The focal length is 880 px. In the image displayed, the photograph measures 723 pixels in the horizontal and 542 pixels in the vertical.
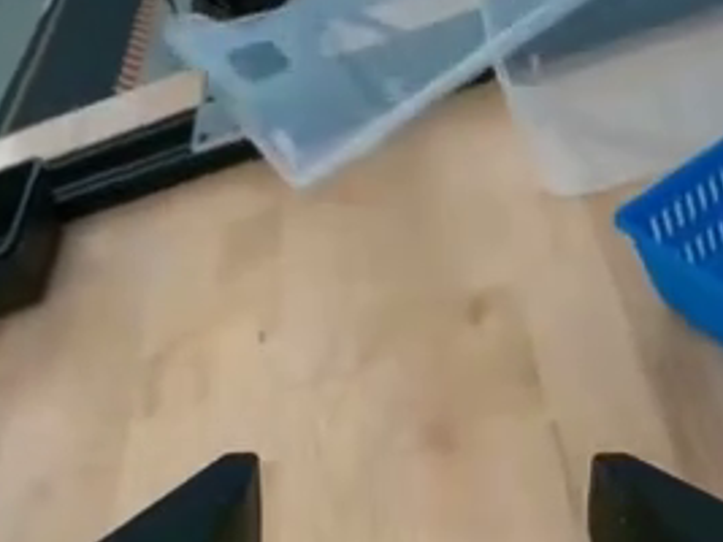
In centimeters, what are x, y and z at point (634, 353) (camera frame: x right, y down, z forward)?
(13.1, 4.0, 42.1)

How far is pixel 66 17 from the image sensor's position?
11.447 feet

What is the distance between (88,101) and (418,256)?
2.551 meters

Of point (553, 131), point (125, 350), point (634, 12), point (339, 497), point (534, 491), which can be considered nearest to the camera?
point (534, 491)

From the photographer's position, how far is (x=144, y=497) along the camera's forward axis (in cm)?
45.8

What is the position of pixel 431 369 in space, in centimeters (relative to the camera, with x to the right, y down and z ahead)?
(3.6, 5.2, 45.7)

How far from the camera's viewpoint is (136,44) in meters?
3.040

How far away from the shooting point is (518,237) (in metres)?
0.508

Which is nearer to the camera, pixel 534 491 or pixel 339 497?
pixel 534 491

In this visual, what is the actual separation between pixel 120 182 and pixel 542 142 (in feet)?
1.097

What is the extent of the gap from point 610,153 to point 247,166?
0.909ft

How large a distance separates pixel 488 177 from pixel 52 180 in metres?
0.359

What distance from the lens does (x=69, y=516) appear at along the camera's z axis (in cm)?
46.7

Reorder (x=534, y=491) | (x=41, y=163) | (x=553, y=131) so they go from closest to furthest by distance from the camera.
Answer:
1. (x=534, y=491)
2. (x=553, y=131)
3. (x=41, y=163)

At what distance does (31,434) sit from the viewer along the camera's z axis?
526 mm

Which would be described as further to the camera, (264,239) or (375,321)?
(264,239)

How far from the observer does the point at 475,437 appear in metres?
0.416

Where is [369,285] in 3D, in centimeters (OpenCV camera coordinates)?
(0.4, 1.0, 52.0)

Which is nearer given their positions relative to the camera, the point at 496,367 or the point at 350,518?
the point at 350,518

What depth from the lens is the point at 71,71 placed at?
3.076 m

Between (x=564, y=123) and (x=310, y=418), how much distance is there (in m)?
0.212

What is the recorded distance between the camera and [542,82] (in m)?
0.608

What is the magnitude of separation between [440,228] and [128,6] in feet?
10.172
